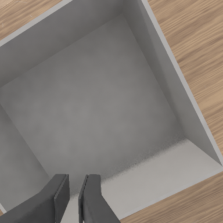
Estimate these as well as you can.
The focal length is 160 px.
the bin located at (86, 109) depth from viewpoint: 23.2 centimeters
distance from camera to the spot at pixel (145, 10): 13.1 centimeters
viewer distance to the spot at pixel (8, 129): 22.5 centimeters
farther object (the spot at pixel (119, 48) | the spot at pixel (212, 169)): the spot at pixel (119, 48)
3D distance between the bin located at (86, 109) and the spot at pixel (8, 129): 10.7 centimeters
